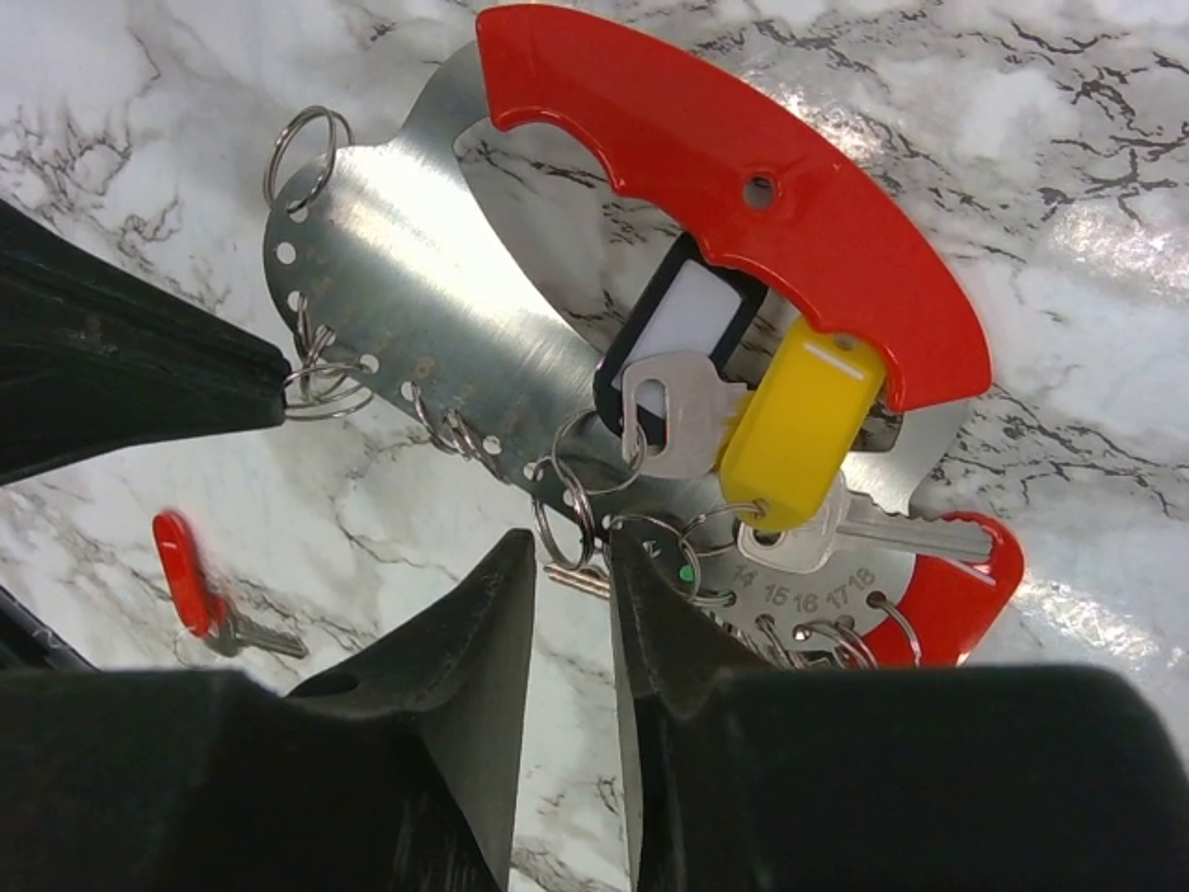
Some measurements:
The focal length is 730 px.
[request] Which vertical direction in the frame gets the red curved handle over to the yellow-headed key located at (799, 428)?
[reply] down
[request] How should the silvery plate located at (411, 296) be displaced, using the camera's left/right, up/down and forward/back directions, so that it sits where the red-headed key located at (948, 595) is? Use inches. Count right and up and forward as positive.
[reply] (+4.4, -2.4, +0.4)
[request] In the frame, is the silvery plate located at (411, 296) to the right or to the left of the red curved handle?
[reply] left
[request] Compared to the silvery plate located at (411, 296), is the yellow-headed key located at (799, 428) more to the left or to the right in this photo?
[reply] right
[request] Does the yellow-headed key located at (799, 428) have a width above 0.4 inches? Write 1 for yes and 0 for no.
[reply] 1
